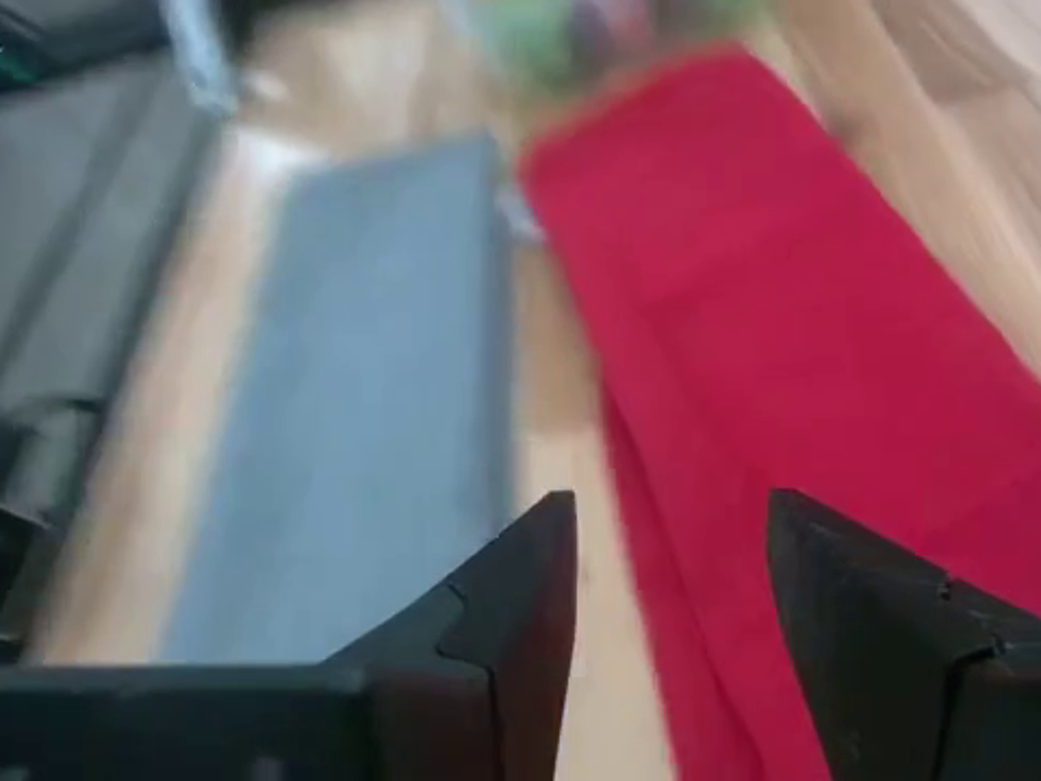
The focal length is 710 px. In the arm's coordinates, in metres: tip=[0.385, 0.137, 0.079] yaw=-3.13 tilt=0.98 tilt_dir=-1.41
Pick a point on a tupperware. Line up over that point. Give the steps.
Tupperware: pixel (584, 33)
Where the gripper would land: (723, 659)
Gap right in the picture ~ -0.037 m
Gap up in the picture ~ 0.277 m
Picture right, in the arm's axes = (cos(yaw), sin(yaw)) = (cos(-3.13), sin(-3.13)) = (-1.000, -0.012)
Picture up, in the arm's axes = (-sin(yaw), cos(yaw)) = (0.012, -1.000)
Move = gap right * picture right + gap up * picture up = -0.037 * (-1.000, -0.012) + 0.277 * (0.012, -1.000) = (0.040, -0.277) m
Target = tip + move = (0.385, 0.137) + (0.040, -0.277) = (0.425, -0.140) m
Length of the move = sqrt(0.040**2 + (-0.277)**2) = 0.280 m
Lined up already (within 0.02 m)? 0.280 >= 0.02, so no
